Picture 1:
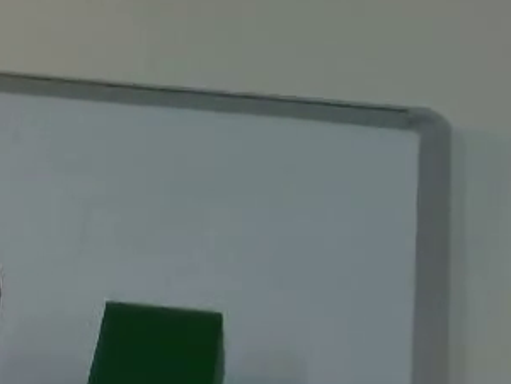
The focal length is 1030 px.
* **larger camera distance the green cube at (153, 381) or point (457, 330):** Point (457, 330).
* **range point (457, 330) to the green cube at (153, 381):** 16 centimeters.
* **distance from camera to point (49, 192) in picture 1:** 54 centimeters.
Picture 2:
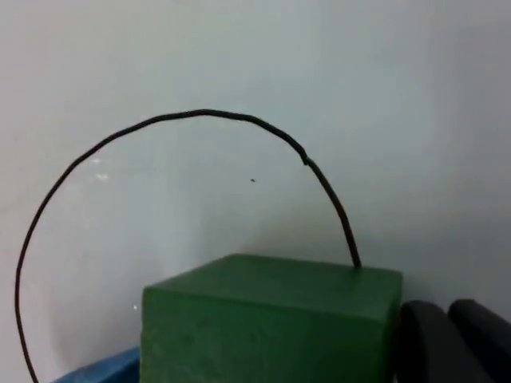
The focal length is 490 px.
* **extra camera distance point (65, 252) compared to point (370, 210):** 4 centimeters.
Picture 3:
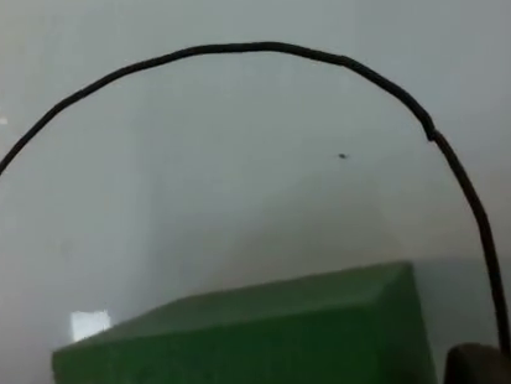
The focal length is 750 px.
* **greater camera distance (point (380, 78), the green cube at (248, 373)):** Point (380, 78).
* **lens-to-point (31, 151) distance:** 18 centimeters.
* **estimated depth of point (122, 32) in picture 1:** 62 centimeters.
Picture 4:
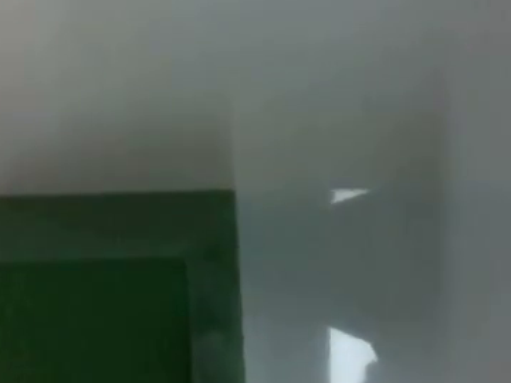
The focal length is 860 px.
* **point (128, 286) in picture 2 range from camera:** 17 centimeters.
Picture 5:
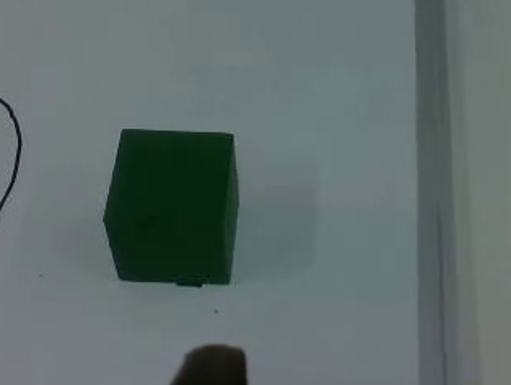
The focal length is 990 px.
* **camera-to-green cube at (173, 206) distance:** 41 centimeters.
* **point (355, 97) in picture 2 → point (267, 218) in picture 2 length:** 4 centimeters.
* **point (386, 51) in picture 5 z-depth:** 53 centimeters.
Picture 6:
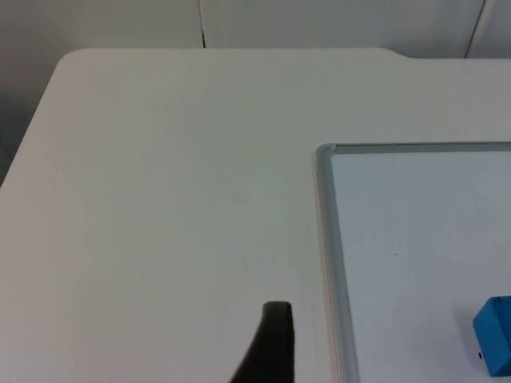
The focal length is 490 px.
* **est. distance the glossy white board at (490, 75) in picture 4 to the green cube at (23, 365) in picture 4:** 9 centimeters.
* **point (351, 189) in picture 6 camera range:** 55 centimeters.
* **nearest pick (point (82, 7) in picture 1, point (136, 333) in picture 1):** Point (136, 333) in picture 1.
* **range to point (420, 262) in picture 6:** 49 centimeters.
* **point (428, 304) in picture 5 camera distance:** 43 centimeters.
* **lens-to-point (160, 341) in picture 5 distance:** 43 centimeters.
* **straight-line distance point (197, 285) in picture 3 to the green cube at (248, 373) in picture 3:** 7 centimeters.
